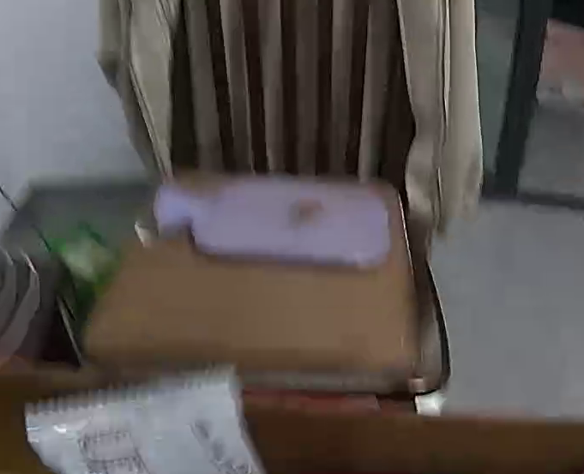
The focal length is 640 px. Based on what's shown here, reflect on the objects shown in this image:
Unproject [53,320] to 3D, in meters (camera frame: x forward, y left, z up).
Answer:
(0.791, 0.312, -0.103)

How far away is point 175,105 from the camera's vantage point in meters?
0.949

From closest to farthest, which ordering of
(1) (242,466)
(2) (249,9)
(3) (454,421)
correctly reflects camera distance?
(1) (242,466) < (3) (454,421) < (2) (249,9)

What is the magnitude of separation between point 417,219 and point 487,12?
0.974m

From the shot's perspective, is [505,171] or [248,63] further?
[505,171]

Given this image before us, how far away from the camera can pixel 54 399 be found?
0.200 meters

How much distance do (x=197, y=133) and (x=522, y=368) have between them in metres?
0.813

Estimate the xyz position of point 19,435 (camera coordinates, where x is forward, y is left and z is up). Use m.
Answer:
(0.212, 0.101, -0.072)

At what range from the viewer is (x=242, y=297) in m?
0.740

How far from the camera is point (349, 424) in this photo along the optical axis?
0.628 ft

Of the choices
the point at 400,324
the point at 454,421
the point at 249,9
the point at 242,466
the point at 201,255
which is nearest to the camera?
the point at 242,466

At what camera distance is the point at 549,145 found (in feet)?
6.889

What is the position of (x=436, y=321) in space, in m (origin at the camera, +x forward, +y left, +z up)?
(0.747, -0.173, -0.095)

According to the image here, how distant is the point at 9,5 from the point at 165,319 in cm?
101.7

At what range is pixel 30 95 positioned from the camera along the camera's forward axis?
1.444m

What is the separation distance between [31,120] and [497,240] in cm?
122.1

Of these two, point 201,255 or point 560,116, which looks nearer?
point 201,255

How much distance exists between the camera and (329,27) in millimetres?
881

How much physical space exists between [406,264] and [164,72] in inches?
17.13

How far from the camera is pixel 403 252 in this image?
0.823m

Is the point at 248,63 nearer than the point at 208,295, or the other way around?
the point at 208,295

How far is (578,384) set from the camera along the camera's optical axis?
1.238 metres

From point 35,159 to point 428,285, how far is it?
1.131 meters
